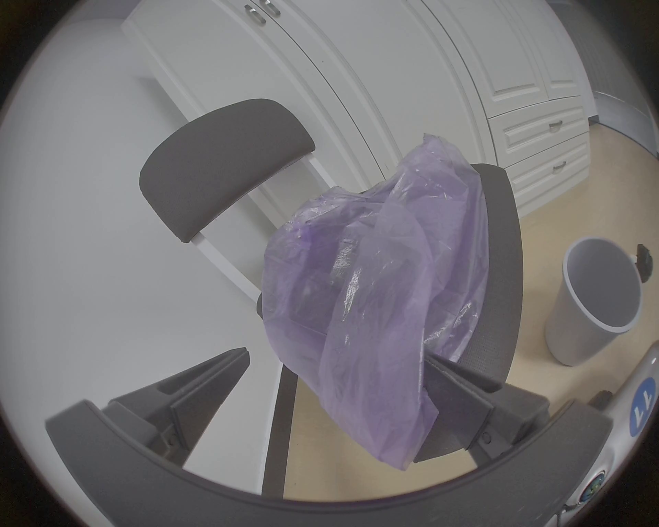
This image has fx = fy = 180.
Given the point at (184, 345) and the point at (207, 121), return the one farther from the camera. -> point at (184, 345)
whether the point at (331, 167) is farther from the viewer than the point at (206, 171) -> Yes
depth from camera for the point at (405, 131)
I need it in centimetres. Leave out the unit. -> 40.3
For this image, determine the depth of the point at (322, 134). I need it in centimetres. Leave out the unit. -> 42.5
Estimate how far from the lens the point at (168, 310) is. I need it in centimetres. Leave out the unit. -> 37.4
